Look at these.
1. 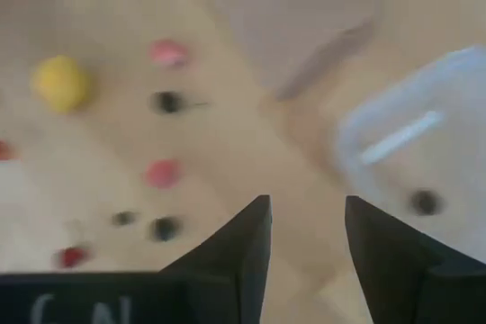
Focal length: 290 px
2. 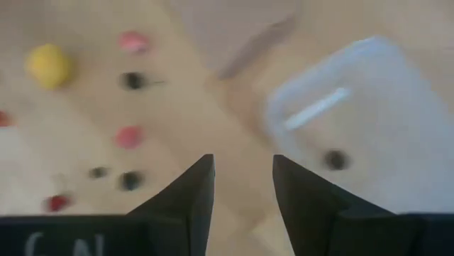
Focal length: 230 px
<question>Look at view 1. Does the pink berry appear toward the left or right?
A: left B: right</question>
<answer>A: left</answer>
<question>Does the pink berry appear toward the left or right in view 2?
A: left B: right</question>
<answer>A: left</answer>
